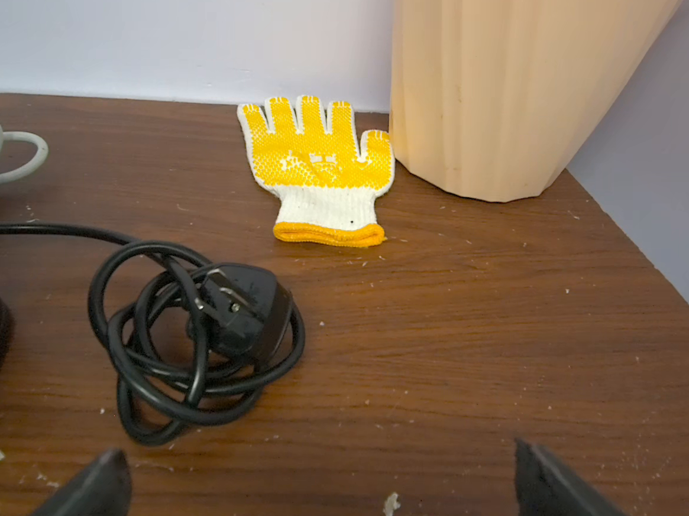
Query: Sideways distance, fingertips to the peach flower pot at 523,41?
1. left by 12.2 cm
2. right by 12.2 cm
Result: 2
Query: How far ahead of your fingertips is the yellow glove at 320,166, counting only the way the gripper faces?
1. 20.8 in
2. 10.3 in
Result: 2
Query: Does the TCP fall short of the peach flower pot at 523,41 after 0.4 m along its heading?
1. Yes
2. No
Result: 2
